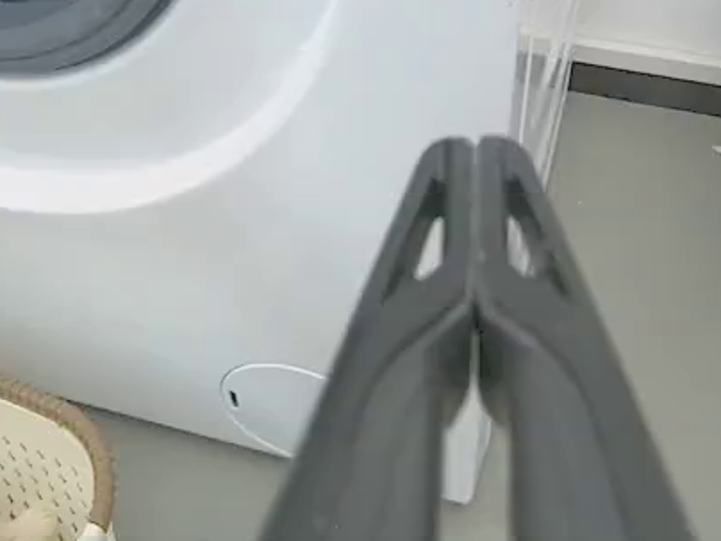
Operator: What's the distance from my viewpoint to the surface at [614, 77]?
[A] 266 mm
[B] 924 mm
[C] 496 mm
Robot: B
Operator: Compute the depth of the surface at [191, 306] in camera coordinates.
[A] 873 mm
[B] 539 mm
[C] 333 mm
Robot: B
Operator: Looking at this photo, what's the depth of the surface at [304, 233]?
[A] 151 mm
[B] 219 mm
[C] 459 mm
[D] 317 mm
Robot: C
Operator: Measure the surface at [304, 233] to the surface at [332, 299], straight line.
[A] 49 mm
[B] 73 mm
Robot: A
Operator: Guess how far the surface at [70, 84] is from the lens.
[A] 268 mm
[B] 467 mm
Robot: B
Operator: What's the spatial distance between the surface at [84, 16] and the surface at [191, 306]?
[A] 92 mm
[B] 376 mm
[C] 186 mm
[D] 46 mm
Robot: C
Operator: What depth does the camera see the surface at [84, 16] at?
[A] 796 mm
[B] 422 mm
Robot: B
